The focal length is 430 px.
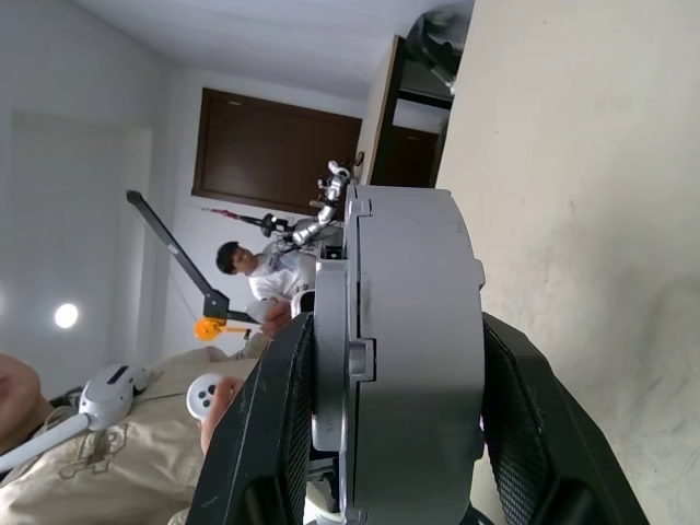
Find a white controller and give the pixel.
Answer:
(111, 383)

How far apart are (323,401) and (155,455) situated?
27.17 inches

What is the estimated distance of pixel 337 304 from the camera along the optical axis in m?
0.090

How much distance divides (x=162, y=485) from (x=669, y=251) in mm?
693

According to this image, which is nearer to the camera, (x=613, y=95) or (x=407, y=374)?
(x=407, y=374)

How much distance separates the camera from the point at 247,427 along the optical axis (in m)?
0.065

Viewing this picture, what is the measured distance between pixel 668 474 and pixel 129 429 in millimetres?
709

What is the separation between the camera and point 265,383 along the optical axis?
7.2 centimetres

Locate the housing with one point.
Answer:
[406, 349]

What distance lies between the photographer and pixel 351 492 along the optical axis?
0.080 metres

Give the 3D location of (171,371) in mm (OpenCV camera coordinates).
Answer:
(-317, 199, 788)

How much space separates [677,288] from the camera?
18.5 cm

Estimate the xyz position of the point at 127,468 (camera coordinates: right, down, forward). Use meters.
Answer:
(-0.323, 0.307, 0.637)

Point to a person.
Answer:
(258, 273)

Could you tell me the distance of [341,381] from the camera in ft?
0.281

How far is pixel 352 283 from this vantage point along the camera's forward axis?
0.082m

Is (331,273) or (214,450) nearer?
(214,450)

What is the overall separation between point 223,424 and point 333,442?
0.031m

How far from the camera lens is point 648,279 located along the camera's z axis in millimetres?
201

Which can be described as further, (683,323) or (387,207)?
(683,323)
